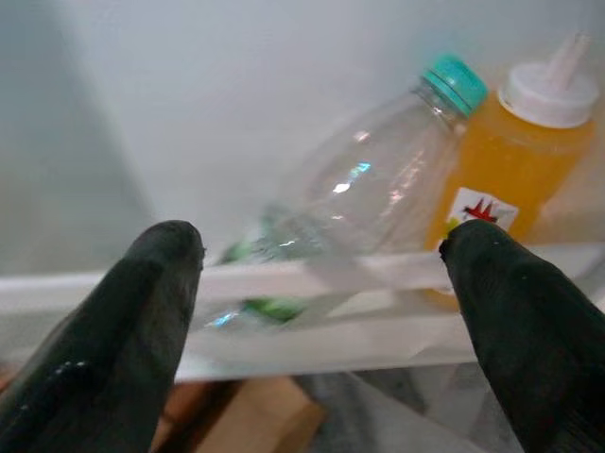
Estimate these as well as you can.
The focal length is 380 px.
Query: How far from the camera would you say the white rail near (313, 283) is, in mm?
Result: 157 mm.
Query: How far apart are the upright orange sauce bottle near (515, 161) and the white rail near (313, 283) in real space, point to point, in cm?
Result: Just about 9.6 cm.
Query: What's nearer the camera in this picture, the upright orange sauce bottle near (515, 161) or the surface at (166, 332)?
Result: The nearer one is the surface at (166, 332).
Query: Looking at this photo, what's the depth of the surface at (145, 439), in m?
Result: Depth: 0.068 m.
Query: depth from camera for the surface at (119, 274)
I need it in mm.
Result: Looks like 71 mm.
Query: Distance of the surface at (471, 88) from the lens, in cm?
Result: The surface at (471, 88) sits about 16.6 cm away.
